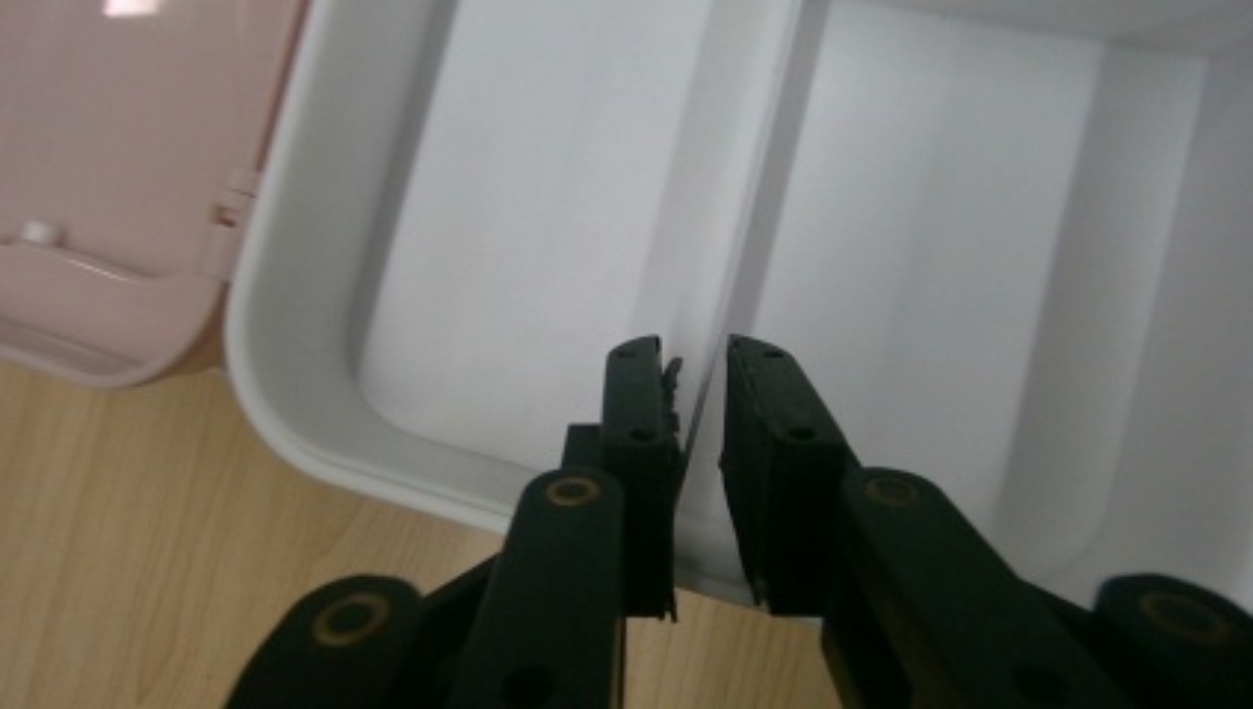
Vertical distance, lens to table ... 8.9 in.
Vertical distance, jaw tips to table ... 4.4 in.
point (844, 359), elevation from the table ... 1.8 in.
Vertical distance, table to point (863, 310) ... 1.7 in.
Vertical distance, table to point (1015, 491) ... 1.7 in.
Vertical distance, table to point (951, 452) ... 1.8 in.
